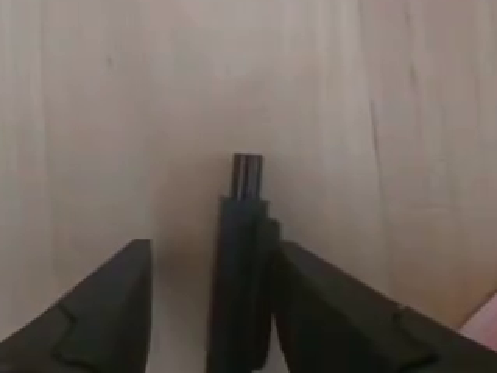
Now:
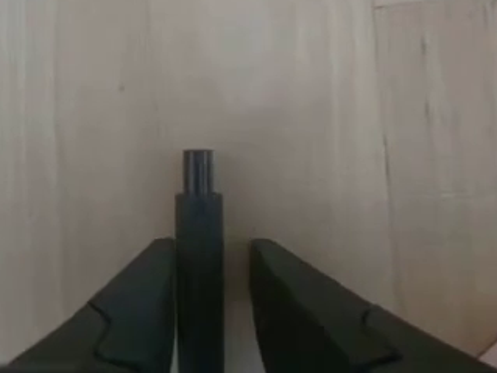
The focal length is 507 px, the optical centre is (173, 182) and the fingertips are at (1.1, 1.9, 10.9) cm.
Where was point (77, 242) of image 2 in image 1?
[68, 226]
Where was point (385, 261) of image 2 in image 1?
[373, 231]
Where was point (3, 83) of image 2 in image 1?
out of view
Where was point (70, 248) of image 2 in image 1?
[62, 233]
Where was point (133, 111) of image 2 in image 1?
[121, 94]
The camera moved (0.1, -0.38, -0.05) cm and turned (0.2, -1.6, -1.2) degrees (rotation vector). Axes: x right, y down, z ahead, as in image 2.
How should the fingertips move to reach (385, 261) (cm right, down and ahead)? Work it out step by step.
Same point in image 1: (373, 231)
Lens distortion: small
Corrected for the turn = (373, 231) rotated by (-0.2, 1.6, 1.2) degrees = (389, 238)
Disparity in y = 238 - 261 = -23 px
Pixels from centre = 238 - 182 = 56 px
Depth = (focal length * move down - pixels from centre * move ahead) / disparity = (507 * (-0.38) - 56 * (-0.05)) / (-23) = (-192.66 - (-2.8)) / (-23) = -189.86 / (-23) = 8.3 cm
Right of the camera = (x - centre x) * depth / focal length = (385 - 173) * 8.3 / 507 = 3.5 cm
Down from the camera = (y - centre y) * depth / focal length = (261 - 182) * 8.3 / 507 = 1.3 cm
Offset = (right, down, depth) - fingertips = (3.5, 1.3, 8.3) - (1.1, 1.9, 10.9) = (2.4, -0.6, -2.6) cm
Between the fingers? maybe
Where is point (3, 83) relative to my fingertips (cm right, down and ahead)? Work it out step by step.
Same point in image 1: out of view, so can't triangulate
Depth ≈ 9.3 cm
Right of the camera = (x - centre x) * depth / focal length = (3 - 173) * 9.3 / 507 = -3.1 cm
Down from the camera = (y - centre y) * depth / focal length = (83 - 182) * 9.3 / 507 = -1.8 cm
Offset = (right, down, depth) - fingertips = (-3.1, -1.8, 9.3) - (1.1, 1.9, 10.9) = (-4.2, -3.7, -1.6) cm
Between the fingers? no
